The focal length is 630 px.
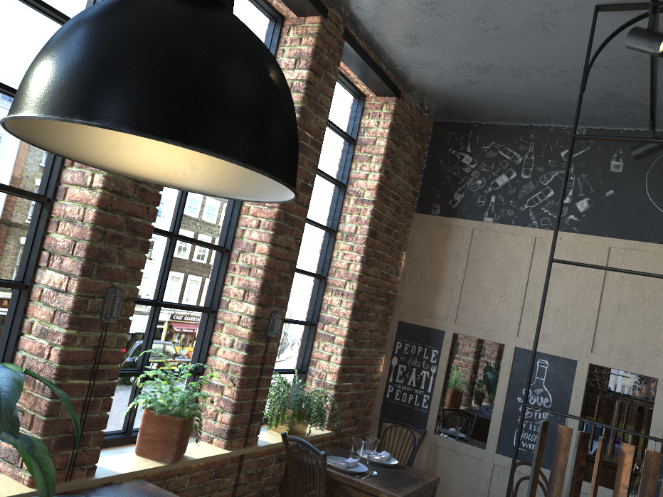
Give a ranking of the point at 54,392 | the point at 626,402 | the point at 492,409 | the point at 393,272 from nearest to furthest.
the point at 54,392, the point at 626,402, the point at 492,409, the point at 393,272

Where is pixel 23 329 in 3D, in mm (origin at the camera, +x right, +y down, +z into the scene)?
(-1170, 309, 2307)

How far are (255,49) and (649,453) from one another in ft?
8.17

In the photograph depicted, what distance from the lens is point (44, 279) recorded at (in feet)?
7.55

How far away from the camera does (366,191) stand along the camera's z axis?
4.50 meters

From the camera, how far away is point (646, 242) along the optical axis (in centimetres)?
442

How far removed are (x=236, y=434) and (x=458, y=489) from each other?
2112mm

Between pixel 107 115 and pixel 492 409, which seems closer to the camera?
pixel 107 115

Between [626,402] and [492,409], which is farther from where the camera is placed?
[492,409]

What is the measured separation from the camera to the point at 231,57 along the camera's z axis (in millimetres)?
944

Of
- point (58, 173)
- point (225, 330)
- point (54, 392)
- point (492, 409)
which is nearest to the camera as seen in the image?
point (54, 392)

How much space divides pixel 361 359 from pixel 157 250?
7.05 feet

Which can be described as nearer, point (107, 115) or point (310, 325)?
point (107, 115)

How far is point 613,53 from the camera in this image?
3517 mm

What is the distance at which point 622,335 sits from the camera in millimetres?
4393

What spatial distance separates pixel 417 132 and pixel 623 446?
9.43ft

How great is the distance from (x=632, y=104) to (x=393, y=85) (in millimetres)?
1529

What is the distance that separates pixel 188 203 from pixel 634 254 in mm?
3087

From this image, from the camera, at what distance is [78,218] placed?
7.46ft

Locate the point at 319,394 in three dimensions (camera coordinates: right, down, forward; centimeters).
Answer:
(-8, 102, 439)

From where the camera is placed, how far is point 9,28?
6.96 ft

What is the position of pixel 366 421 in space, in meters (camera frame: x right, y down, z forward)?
(0.27, 1.34, 4.93)

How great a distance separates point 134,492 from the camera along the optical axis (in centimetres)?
245
